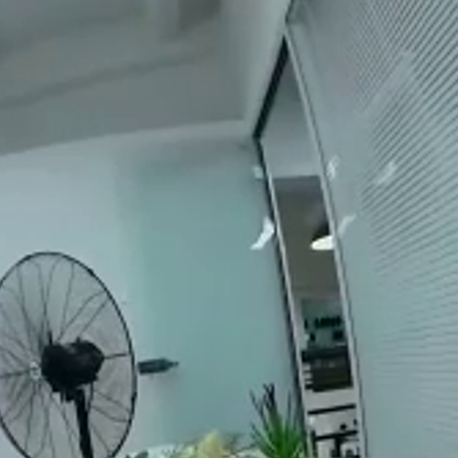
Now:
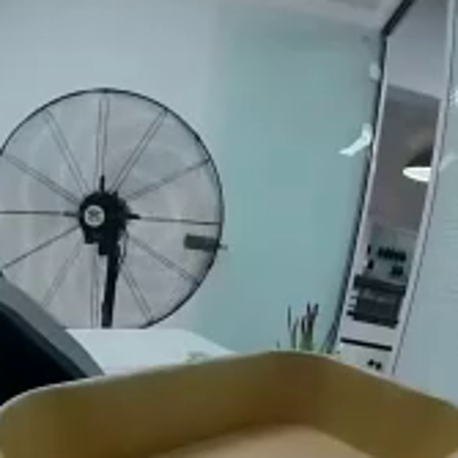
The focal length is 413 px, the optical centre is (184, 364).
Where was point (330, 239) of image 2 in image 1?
[265, 325]
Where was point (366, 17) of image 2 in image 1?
[237, 128]
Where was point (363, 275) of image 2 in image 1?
[308, 349]
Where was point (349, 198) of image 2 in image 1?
[272, 286]
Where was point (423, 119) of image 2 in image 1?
[311, 196]
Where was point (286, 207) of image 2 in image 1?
[220, 311]
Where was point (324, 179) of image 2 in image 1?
[243, 276]
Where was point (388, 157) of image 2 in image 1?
[293, 239]
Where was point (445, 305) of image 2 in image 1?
[388, 348]
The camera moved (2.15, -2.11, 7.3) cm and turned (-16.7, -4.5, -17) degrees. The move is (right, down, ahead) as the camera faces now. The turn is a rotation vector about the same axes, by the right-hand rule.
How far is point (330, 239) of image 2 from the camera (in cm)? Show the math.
Match in image 1: (265, 325)
Lens distortion: too large to triangulate
Estimated depth ≈ 216.4 cm
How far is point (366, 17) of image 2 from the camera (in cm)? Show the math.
Match in image 1: (237, 128)
Lens distortion: too large to triangulate
Estimated depth ≈ 179.8 cm
